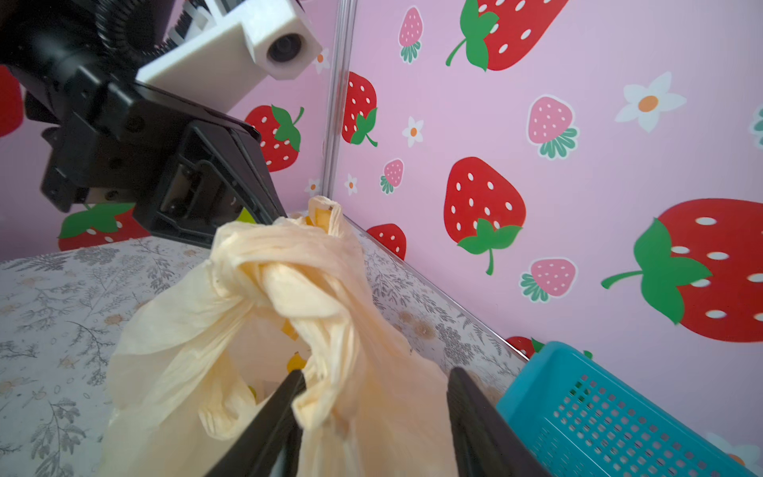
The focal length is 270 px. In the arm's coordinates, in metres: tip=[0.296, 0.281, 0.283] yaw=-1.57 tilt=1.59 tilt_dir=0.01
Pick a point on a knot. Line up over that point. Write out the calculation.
Knot: pixel (280, 268)
Where the gripper would land: below the picture
Offset right in the picture: about -0.039 m
Offset up in the picture: about 0.011 m
Picture right, in the arm's axes = (cos(yaw), sin(yaw)) = (cos(-1.57), sin(-1.57)) = (0.001, -1.000)
Picture up, in the arm's axes = (-sin(yaw), cos(yaw)) = (1.000, 0.001)
Move = offset right * picture right + offset up * picture up = -0.039 * (0.001, -1.000) + 0.011 * (1.000, 0.001) = (0.011, 0.039) m
New position = tip + move = (0.296, 0.281) + (0.011, 0.039) = (0.307, 0.320) m
Distance to move = sqrt(0.011^2 + 0.039^2) = 0.041 m
Lined up to begin with (within 0.02 m)? 0.041 >= 0.02, so no
